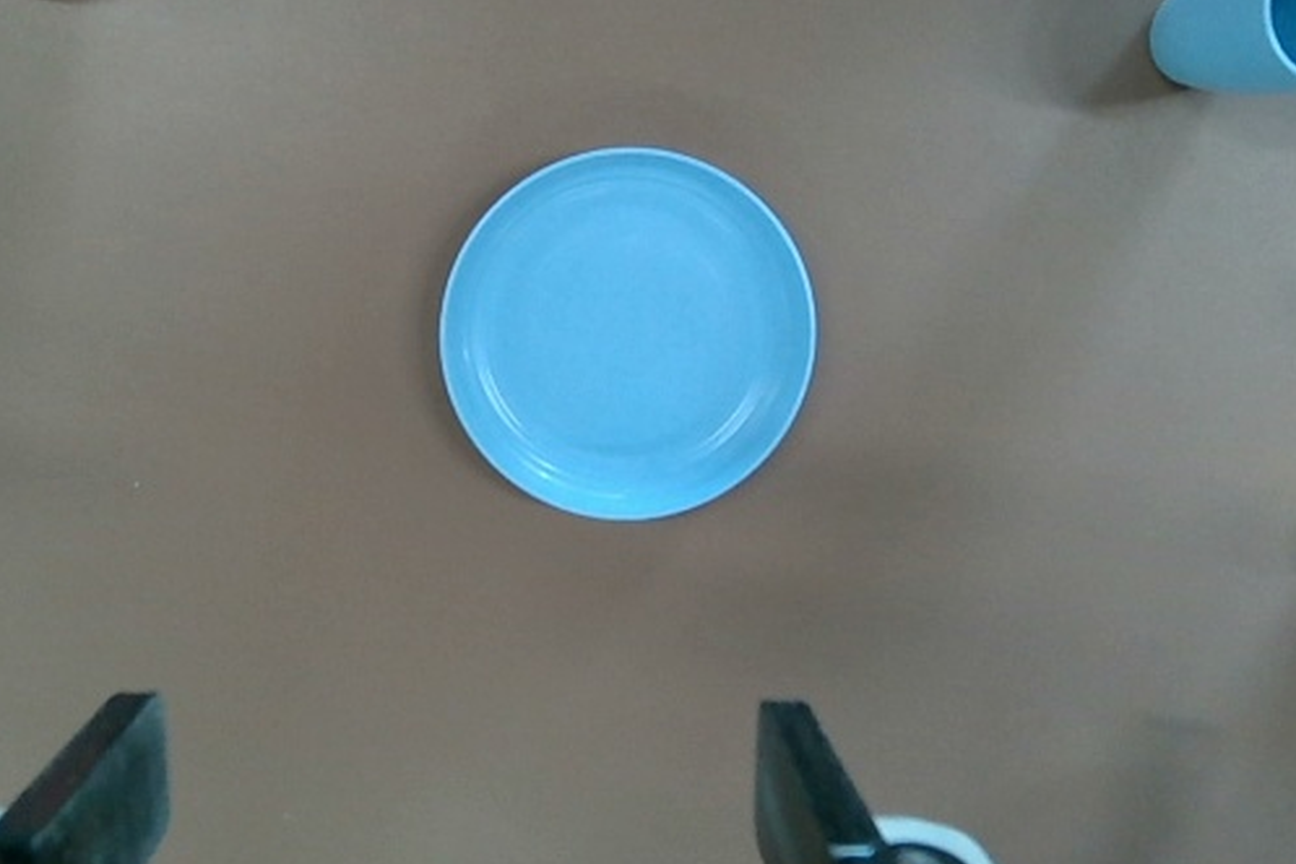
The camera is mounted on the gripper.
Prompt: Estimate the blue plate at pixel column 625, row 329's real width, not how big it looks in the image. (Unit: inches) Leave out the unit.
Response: 7.8

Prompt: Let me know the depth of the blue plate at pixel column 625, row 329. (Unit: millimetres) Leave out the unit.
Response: 549

